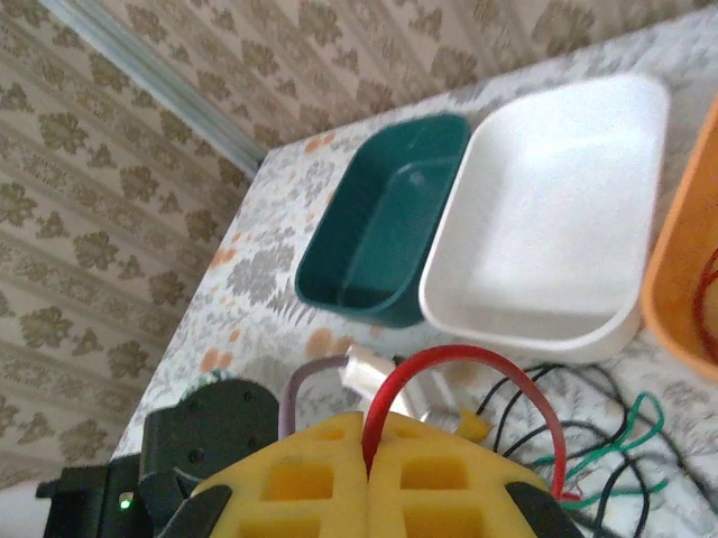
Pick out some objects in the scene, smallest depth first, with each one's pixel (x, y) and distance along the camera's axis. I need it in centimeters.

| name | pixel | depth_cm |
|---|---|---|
| green cable | [659, 487] | 26.1 |
| black cable | [610, 483] | 27.4 |
| green cable | [616, 446] | 28.3 |
| orange plastic container | [689, 234] | 28.3 |
| black cable | [606, 438] | 28.9 |
| white plastic container | [542, 237] | 39.5 |
| green plastic container | [365, 259] | 52.9 |

